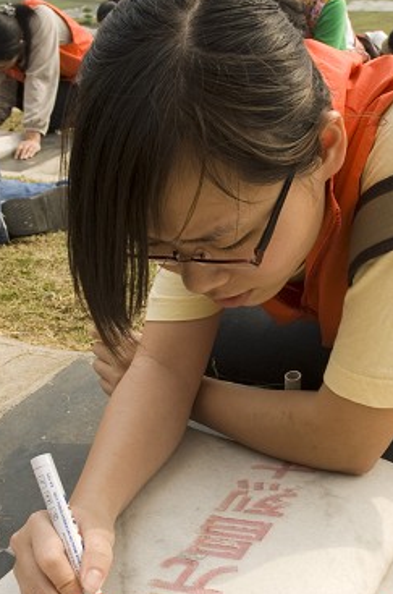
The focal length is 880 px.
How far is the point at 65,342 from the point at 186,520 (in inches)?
48.5

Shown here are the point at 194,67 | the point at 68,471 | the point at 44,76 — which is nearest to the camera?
the point at 194,67

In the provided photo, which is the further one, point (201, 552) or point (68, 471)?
point (68, 471)

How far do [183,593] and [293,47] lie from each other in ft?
2.50

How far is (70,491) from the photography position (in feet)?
5.44

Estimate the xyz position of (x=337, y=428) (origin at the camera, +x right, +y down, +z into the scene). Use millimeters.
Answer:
(221, 206, 1370)

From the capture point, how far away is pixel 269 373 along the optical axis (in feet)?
6.52

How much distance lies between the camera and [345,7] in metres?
4.94

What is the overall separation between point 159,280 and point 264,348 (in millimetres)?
393

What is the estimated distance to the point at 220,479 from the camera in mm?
1501

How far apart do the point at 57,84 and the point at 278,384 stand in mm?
3678

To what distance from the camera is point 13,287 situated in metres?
3.04

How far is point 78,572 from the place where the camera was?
1.18 metres

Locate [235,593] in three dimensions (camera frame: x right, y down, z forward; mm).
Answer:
(54, 415, 1214)

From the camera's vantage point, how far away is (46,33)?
5.19 metres

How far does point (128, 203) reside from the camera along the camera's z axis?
42.2 inches

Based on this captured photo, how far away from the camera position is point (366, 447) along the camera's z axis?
138 cm

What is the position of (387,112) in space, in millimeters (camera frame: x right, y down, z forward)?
(287, -276, 1331)

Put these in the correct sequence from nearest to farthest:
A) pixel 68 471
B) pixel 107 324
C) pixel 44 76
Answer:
pixel 107 324 → pixel 68 471 → pixel 44 76

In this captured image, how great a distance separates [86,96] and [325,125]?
1.11ft

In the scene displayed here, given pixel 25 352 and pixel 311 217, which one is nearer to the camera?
pixel 311 217

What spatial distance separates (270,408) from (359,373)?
9.7 inches

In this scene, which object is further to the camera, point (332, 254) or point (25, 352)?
point (25, 352)
